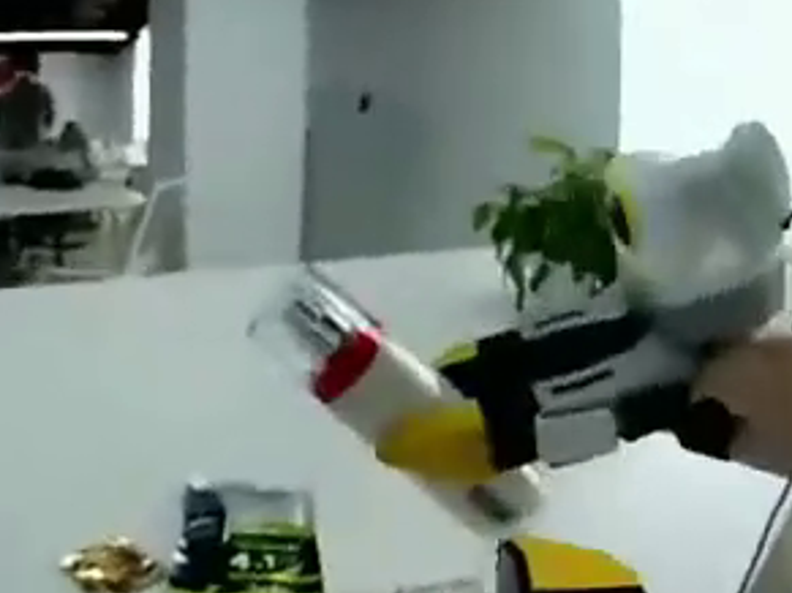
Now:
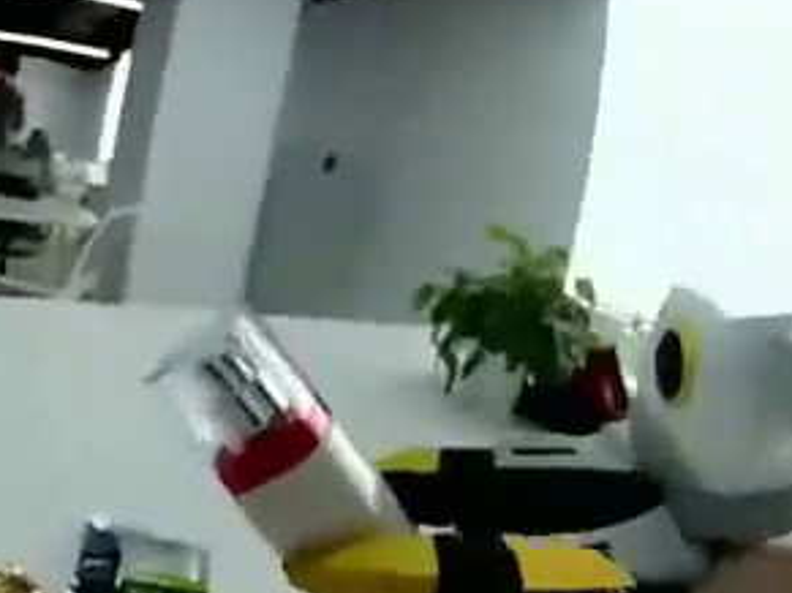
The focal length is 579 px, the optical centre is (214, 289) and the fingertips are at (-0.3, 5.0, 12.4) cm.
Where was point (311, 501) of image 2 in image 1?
[386, 397]
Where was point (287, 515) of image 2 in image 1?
[369, 411]
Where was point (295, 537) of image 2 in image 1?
[379, 425]
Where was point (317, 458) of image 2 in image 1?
[381, 364]
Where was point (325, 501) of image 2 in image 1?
[396, 395]
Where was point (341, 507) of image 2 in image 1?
[410, 397]
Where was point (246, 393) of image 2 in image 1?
[319, 326]
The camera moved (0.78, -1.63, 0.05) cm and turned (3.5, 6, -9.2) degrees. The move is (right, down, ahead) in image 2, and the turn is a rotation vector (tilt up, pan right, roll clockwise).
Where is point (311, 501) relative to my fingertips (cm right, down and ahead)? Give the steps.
Match in image 1: (386, 397)
Lens distortion: too large to triangulate
Depth by eye ≈ 16.8 cm
Right of the camera ≈ 3.0 cm
Down from the camera ≈ 6.6 cm
From the fingertips = (right, down, depth) - fingertips = (3.0, 6.6, 16.8) - (-0.3, 5.0, 12.4) = (3.3, 1.6, 4.4) cm
Would closing now pinch that exact spot? no
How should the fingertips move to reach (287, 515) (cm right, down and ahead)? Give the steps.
Match in image 1: (369, 411)
Lens distortion: too large to triangulate
Depth by eye ≈ 17.0 cm
Right of the camera ≈ 2.3 cm
Down from the camera ≈ 7.1 cm
From the fingertips = (right, down, depth) - fingertips = (2.3, 7.1, 17.0) - (-0.3, 5.0, 12.4) = (2.6, 2.1, 4.6) cm
Would closing now pinch that exact spot? no
